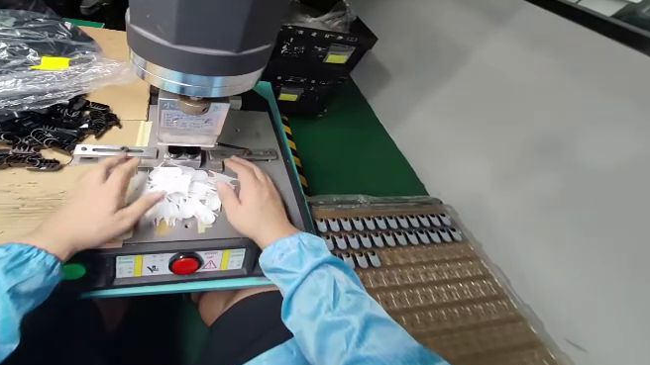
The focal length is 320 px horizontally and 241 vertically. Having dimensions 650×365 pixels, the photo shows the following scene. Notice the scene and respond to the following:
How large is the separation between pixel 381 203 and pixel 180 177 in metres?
0.716

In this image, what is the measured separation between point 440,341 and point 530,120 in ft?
4.392

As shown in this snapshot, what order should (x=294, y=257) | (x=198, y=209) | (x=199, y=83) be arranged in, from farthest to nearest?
(x=198, y=209) → (x=294, y=257) → (x=199, y=83)

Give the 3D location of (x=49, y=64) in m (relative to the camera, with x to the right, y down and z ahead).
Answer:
(-0.465, -0.261, 0.413)

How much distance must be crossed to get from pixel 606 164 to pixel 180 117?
2294mm

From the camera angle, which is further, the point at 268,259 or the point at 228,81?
the point at 268,259

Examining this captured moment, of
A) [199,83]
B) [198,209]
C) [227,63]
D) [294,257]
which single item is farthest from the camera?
[198,209]

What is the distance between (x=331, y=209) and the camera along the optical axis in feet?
3.012

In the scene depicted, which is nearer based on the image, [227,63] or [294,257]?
[227,63]

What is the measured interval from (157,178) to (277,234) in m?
0.213

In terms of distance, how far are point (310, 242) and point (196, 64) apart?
12.45 inches

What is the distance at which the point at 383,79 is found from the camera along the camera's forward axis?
231.0 centimetres

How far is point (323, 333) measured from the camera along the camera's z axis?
389mm

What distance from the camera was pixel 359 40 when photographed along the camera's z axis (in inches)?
58.42

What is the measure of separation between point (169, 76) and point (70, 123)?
0.294 meters

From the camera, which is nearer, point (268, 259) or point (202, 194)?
point (268, 259)

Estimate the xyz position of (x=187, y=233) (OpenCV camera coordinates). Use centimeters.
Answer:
(-19.6, 9.8, 44.9)

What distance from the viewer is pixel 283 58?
1.393 m

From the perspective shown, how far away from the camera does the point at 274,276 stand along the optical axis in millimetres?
419

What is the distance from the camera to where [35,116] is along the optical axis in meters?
0.409

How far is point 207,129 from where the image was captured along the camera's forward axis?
15.03 inches

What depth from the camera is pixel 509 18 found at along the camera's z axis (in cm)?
156.6

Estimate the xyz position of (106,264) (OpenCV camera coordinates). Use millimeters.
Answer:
(-288, 149, 404)
